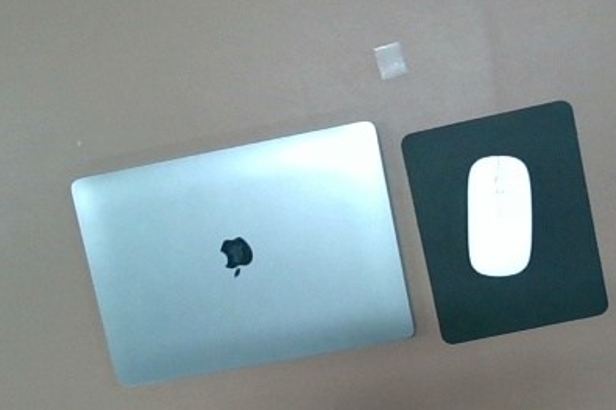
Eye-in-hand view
<question>If a curtain were drawn across the photo starting from the left edge, would the white mouse be hidden before the centre is?
a) yes
b) no</question>
<answer>b)</answer>
<question>Suppose the robot wants the white mouse dead centre in its view. Should it rotate the camera right or left?
a) left
b) right</question>
<answer>b)</answer>
<question>Suppose you set the silver laptop and the white mouse one over the other. Which one could fully conceal the other beneath it, the silver laptop or the white mouse?
a) the white mouse
b) the silver laptop</question>
<answer>b)</answer>
<question>Starting a slow upward pan at the bottom of the picture, which would a viewer see before the other: the silver laptop or the white mouse?
a) the silver laptop
b) the white mouse</question>
<answer>a)</answer>
<question>If the image were displayed upside down on a monitor, which of the silver laptop or the white mouse would a viewer see further down the screen?
a) the white mouse
b) the silver laptop</question>
<answer>a)</answer>
<question>Which is less likely to get stuck when fed through a small hole, the silver laptop or the white mouse?
a) the silver laptop
b) the white mouse</question>
<answer>b)</answer>
